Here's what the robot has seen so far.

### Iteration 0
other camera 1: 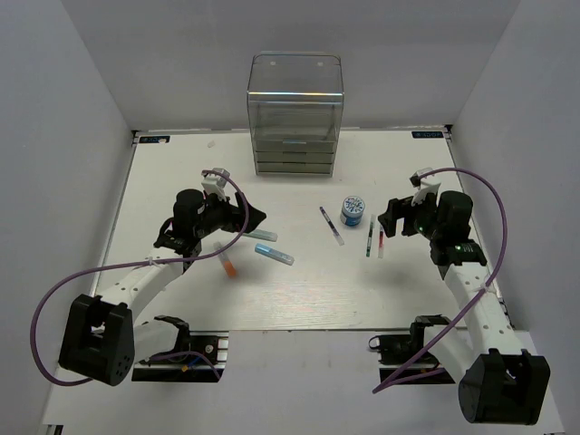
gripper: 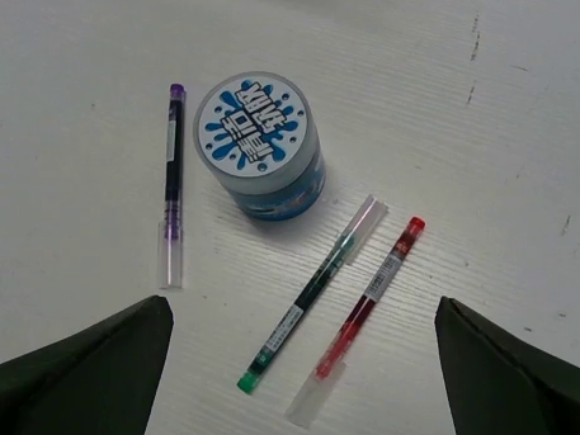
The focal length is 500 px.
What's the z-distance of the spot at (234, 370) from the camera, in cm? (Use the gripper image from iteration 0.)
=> 29.7 cm
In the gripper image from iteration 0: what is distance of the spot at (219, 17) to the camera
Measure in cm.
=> 37.6 cm

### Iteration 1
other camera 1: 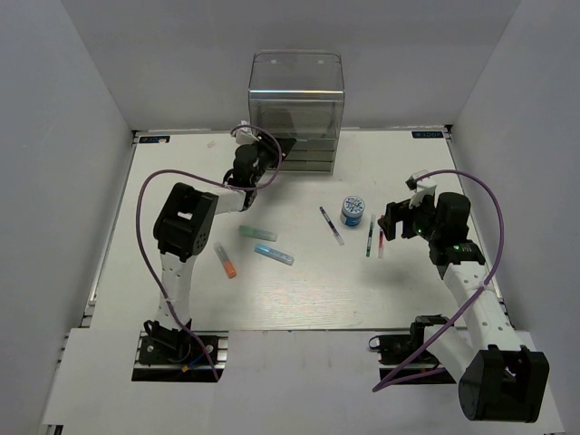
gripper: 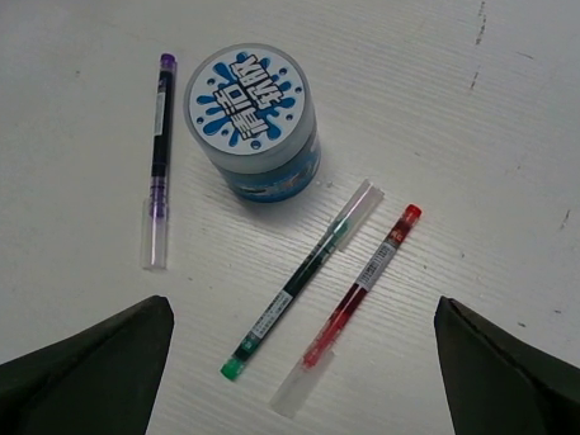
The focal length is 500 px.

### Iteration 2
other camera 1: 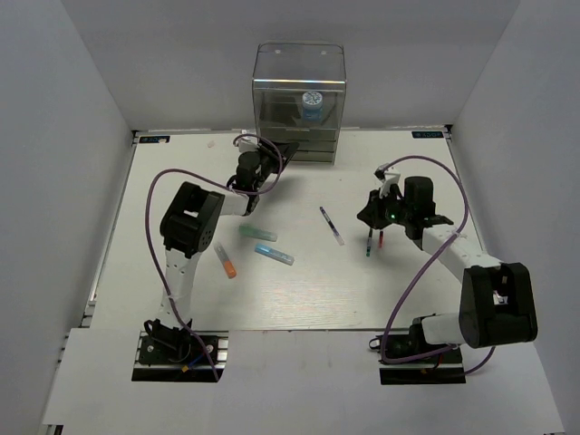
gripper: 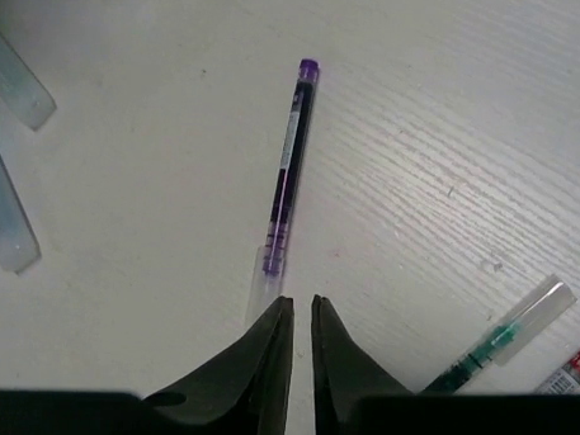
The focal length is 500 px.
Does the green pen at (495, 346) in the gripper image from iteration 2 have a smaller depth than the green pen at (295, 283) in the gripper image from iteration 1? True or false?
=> True
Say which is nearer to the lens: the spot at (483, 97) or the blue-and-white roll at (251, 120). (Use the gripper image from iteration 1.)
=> The blue-and-white roll at (251, 120)
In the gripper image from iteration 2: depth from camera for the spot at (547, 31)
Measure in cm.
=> 22.8 cm
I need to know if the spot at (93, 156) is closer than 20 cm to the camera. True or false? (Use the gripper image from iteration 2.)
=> False
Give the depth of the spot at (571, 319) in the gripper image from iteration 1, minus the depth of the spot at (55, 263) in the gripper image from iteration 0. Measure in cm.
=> -6.8 cm
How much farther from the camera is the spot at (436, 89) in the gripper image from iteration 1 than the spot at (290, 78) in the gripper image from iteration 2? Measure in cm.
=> 5.0 cm
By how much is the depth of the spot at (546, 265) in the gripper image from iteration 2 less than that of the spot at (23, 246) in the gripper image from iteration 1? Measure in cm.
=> 11.2 cm
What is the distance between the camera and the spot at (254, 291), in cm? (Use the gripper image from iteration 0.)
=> 31.0 cm
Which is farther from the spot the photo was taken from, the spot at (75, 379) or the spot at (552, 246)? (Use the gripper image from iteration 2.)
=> The spot at (75, 379)
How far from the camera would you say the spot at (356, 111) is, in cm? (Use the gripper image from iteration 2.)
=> 25.3 cm
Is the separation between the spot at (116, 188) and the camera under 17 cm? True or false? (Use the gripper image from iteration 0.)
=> False
